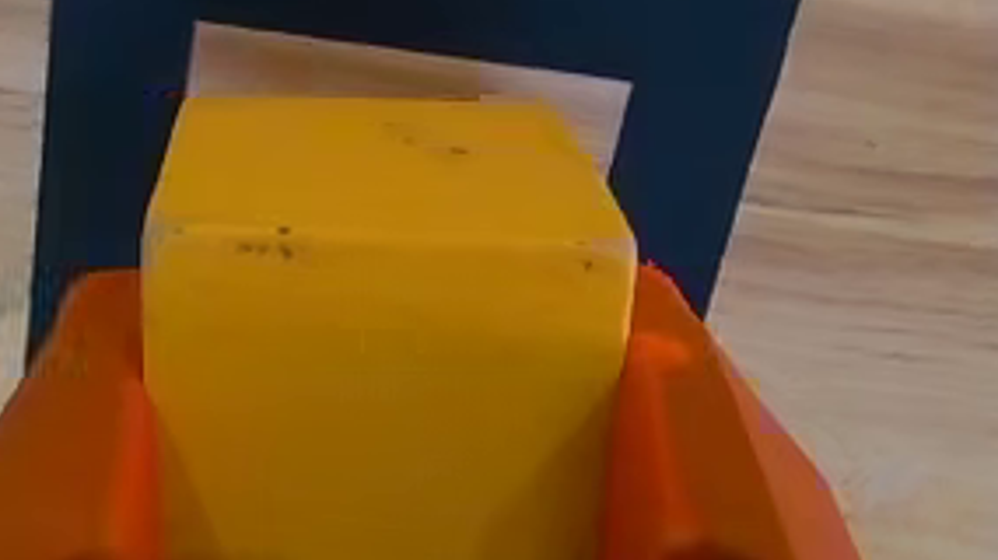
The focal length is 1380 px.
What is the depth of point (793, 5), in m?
0.19
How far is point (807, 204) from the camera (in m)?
0.20
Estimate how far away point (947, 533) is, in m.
0.22
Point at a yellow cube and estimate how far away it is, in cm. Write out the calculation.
Location: (386, 281)
Edges: (145, 362), (618, 362)
Apparent size = 618 - 145 = 473 px
Real size ~ 4.0 cm
Distance from the camera = focal length * real size / apparent size = 1380 * 4.0 / 473 = 11.7 cm
